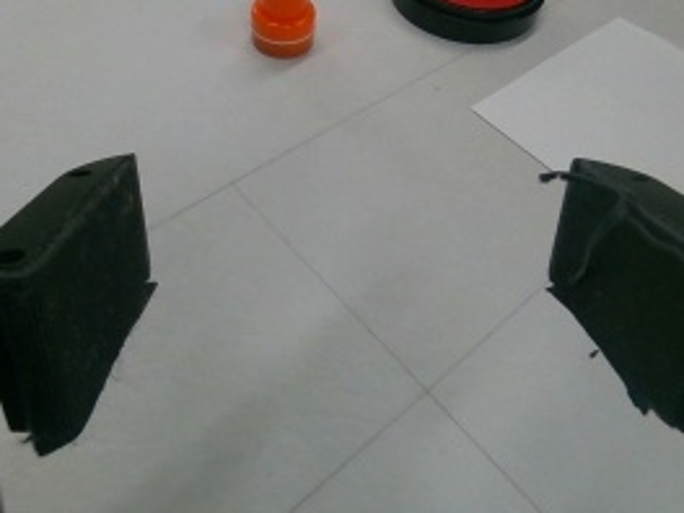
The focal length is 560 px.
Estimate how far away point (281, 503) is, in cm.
13.6
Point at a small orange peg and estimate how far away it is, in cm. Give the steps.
Position in the image: (283, 14)
Endpoints: (255, 0), (309, 0)
Span in pixels = 309 − 255 = 54 px
Actual span ≈ 2.1 cm
Depth = focal length × actual span ÷ span in pixels = 560 × 2.1 ÷ 54 = 21.8 cm
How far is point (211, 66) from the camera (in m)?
0.224
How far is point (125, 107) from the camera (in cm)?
20.8
